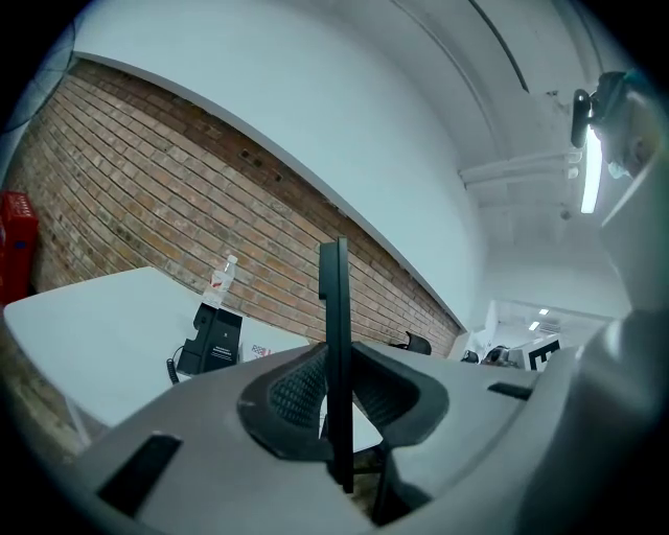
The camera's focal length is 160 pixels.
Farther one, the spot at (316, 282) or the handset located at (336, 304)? The spot at (316, 282)
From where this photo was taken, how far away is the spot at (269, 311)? Around 70.5 centimetres
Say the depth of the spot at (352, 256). Around 90.8 centimetres
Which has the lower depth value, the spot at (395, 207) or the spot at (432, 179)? The spot at (395, 207)
